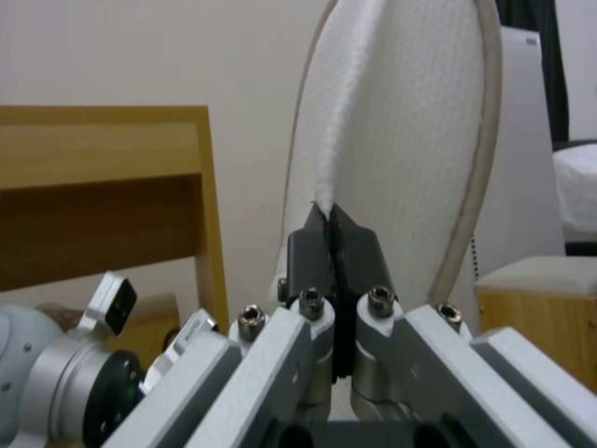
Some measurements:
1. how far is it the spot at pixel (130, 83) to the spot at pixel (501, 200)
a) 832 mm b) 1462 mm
b
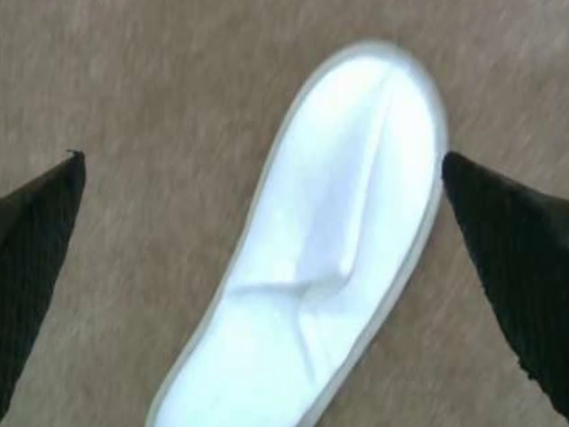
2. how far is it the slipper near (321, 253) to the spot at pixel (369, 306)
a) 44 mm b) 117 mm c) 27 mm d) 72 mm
a
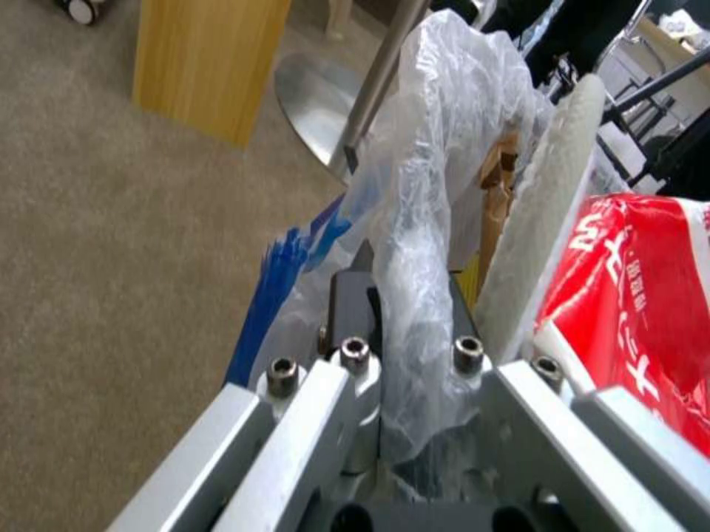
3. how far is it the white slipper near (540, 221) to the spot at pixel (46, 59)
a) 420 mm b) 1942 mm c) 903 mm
c
